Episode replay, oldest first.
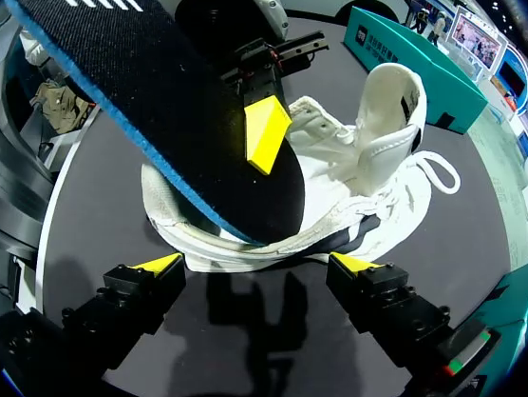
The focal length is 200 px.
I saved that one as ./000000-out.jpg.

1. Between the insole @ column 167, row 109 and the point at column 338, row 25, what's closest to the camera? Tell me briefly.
The insole @ column 167, row 109, it seems.
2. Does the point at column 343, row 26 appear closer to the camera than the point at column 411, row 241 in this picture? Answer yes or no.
No.
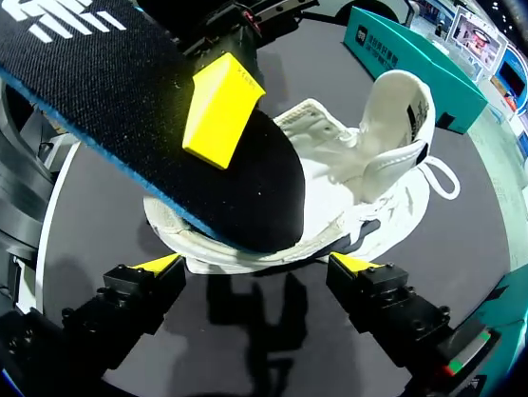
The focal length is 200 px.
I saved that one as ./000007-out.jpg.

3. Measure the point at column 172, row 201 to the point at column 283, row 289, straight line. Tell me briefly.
~15.9 centimeters
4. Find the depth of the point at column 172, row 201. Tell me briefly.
5.7 centimeters from the camera.
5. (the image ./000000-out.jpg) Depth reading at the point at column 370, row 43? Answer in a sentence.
It's 32.8 centimeters away.
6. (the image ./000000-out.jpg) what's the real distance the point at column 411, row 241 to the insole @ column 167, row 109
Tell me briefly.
About 28.1 centimeters.
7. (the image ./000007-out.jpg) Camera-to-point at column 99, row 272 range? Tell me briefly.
Roughly 16.9 centimeters from the viewpoint.
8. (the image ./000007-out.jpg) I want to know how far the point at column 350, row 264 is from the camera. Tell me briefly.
9.5 centimeters or so.
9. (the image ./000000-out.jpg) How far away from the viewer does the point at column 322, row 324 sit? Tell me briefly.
16.6 centimeters from the camera.
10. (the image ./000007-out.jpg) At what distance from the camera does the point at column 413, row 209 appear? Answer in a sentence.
The camera is 16.4 centimeters from the point at column 413, row 209.
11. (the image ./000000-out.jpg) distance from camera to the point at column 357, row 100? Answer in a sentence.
That's 31.5 centimeters.
